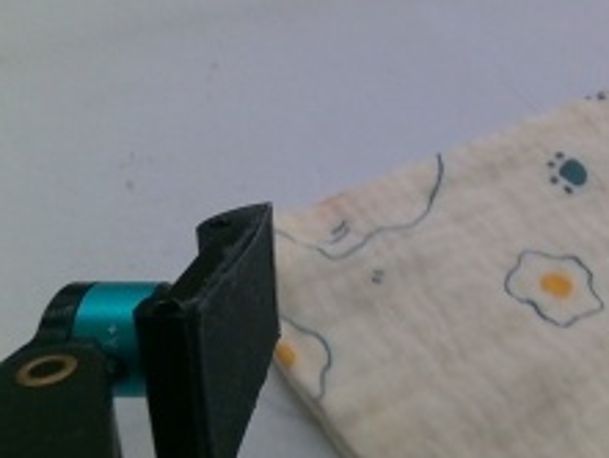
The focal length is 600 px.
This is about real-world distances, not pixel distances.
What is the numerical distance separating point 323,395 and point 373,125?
103mm

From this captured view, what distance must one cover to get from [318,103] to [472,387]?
0.380 feet

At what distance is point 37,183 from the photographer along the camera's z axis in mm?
187

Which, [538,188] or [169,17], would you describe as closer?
[538,188]

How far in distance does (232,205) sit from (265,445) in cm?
7.3

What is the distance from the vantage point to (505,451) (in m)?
0.144

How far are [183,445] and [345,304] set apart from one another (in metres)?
0.099

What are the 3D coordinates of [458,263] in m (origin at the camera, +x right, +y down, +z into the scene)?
(0.047, 0.011, 0.178)

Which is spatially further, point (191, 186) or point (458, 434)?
point (191, 186)

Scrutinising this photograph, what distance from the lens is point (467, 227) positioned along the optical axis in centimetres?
18.7

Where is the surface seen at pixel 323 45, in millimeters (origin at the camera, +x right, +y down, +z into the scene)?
(8, -74, 241)

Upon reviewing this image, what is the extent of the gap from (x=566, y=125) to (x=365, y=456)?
153mm

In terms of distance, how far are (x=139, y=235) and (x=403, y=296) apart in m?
0.077

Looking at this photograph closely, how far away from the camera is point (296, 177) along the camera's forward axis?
19.6cm

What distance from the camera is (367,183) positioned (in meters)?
0.196

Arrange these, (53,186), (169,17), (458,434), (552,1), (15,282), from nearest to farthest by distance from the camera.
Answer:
(458,434) → (15,282) → (53,186) → (169,17) → (552,1)

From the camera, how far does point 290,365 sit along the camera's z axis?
156 mm

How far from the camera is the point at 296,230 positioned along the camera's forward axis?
0.183m

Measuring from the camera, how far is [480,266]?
178 millimetres

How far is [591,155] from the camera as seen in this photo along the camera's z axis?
0.698ft

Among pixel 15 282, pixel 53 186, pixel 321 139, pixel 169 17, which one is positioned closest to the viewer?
pixel 15 282

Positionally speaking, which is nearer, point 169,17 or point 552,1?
point 169,17

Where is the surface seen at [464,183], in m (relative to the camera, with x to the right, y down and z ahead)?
(0.055, -0.016, 0.199)
